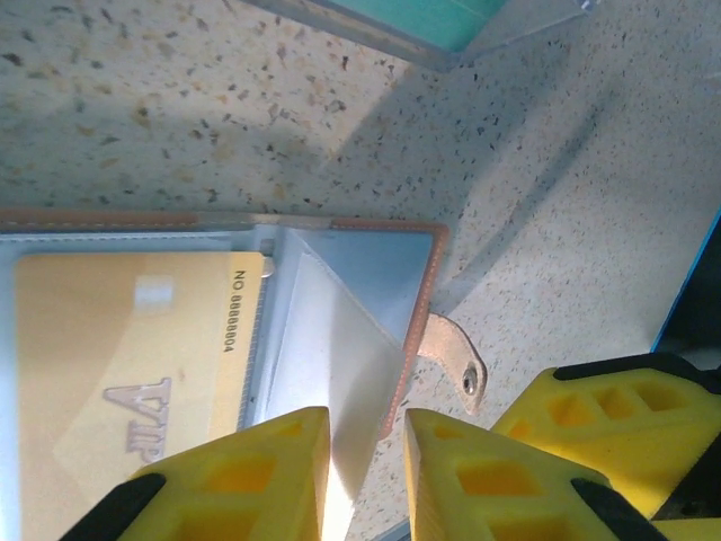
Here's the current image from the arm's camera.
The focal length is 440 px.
the tan card at pixel (133, 340) z distance from camera ... 10 cm
alignment offset from the tool axis to the tan card at pixel (133, 340) ... 6 cm to the left; 1 cm up
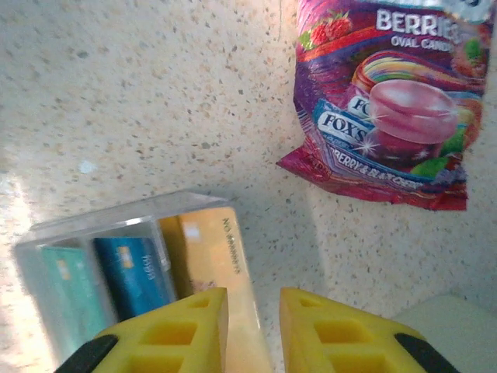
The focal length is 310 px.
the blue credit card at pixel (130, 264) z distance from camera ... 15 cm
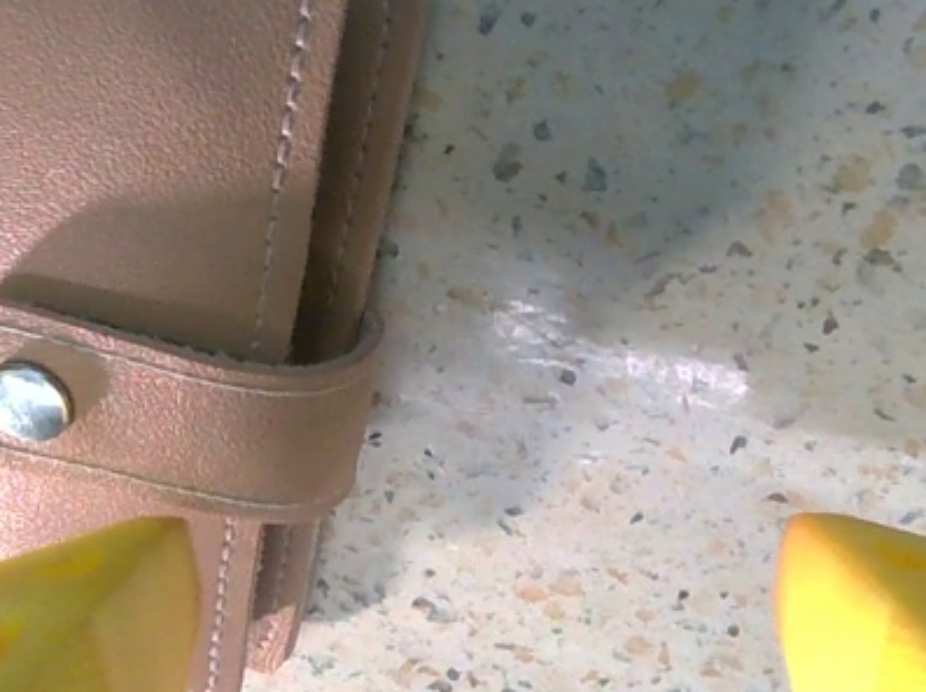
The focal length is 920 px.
the strap at pixel (232, 436) z distance from camera ... 10 cm
